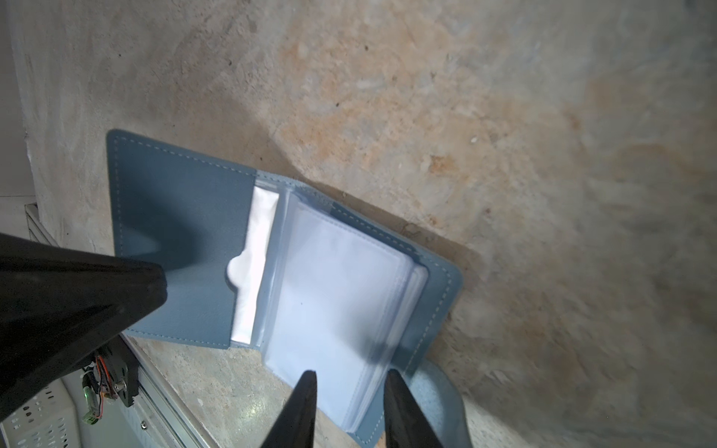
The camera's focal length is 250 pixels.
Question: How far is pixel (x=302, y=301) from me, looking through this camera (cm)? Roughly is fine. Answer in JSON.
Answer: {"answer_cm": 12}

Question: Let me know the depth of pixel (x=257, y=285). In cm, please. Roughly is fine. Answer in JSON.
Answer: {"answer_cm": 14}

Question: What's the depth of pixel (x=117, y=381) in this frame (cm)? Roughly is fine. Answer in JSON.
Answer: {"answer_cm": 29}

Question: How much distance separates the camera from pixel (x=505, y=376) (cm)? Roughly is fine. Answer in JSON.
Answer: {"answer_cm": 9}

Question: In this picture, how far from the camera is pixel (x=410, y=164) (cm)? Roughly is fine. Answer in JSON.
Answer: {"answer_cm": 9}

